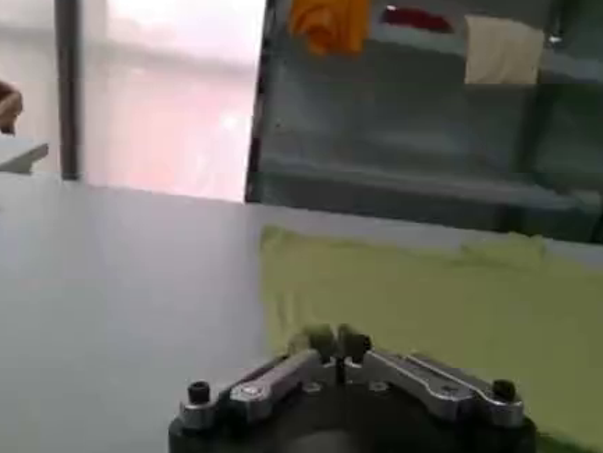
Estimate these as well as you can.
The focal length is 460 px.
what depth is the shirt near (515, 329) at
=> approximately 17 in
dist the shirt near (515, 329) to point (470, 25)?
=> approximately 36 in
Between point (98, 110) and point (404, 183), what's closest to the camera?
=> point (404, 183)
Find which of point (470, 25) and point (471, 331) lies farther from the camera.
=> point (470, 25)
